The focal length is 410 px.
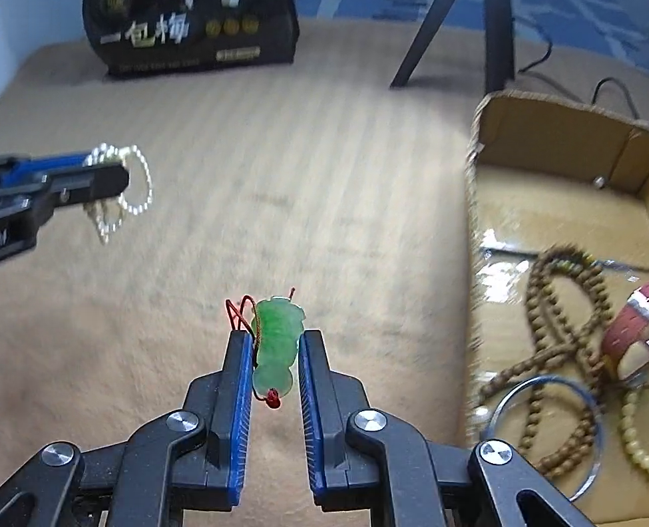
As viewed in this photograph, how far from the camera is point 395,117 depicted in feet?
1.087

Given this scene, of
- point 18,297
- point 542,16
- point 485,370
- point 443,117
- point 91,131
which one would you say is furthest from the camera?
point 542,16

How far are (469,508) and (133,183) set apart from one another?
0.327 metres

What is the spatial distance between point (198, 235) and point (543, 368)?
9.29 inches

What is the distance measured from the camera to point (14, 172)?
14.4 cm

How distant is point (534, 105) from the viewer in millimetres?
238

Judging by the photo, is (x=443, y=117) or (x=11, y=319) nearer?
(x=11, y=319)

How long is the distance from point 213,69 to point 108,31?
13.3 cm

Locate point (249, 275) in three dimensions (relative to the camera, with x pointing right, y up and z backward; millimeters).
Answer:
(-47, -8, -255)

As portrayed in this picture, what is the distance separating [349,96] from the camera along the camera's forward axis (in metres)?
0.351

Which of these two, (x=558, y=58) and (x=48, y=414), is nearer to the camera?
(x=48, y=414)

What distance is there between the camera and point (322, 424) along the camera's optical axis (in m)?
0.082

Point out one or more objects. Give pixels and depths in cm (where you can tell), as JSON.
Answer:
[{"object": "red-strapped watch", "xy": [643, 333]}, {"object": "metal bangle", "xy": [543, 433]}, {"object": "green jade pendant", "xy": [277, 330], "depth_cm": 12.4}, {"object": "cardboard box", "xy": [490, 167], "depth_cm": 28.1}]

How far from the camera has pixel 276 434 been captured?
200 millimetres

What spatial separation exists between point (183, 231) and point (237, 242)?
1.71 inches

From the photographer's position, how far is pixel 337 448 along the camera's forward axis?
3.10 inches

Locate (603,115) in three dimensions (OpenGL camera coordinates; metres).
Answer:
(0.202, 0.098, -0.227)

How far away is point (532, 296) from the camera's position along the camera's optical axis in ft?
0.725
